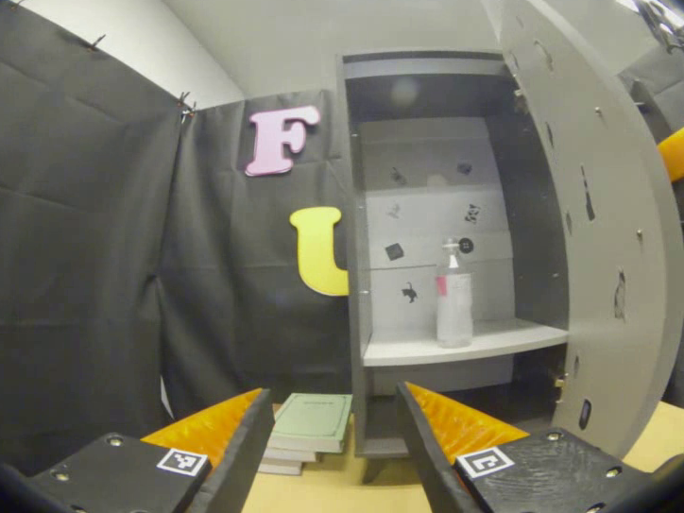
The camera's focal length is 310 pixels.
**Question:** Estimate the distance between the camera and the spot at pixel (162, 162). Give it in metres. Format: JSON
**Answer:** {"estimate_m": 1.055}

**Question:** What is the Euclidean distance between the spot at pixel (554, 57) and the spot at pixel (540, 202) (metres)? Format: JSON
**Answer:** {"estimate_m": 0.323}

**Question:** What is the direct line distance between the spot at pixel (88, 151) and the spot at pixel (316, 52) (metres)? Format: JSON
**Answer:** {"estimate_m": 2.232}

